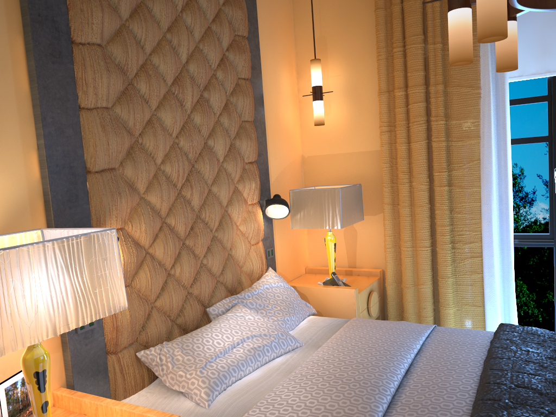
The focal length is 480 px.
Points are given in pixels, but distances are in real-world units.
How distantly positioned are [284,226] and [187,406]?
2.02 m

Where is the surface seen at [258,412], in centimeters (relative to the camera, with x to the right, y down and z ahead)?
(-9, 84, 208)

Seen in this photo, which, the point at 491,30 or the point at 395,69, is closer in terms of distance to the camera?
the point at 491,30

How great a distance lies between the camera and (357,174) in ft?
13.5

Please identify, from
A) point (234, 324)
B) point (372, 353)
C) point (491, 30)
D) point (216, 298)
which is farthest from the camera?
point (216, 298)

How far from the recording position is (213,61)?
3.05 meters

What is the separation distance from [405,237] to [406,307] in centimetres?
56

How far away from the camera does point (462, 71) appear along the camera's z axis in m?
3.46

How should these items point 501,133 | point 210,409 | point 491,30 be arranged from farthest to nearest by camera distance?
point 501,133, point 210,409, point 491,30

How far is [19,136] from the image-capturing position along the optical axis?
2.00 metres

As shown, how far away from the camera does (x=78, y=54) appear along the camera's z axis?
7.16 ft

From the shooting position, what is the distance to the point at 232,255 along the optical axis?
3234 mm

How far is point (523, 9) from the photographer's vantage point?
6.16 feet

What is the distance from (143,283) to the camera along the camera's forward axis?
2.48 m

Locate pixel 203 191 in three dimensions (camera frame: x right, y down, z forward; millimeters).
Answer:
(-450, -162, 2926)

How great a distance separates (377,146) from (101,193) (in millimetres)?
2444

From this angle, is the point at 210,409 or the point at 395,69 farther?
the point at 395,69

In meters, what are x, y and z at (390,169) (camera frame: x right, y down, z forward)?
(0.88, -0.39, 3.79)

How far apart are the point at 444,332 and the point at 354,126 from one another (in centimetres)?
189

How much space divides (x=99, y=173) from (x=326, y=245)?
6.56ft

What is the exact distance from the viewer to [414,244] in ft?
12.3

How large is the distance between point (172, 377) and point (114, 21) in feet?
5.75

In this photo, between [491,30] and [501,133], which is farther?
[501,133]
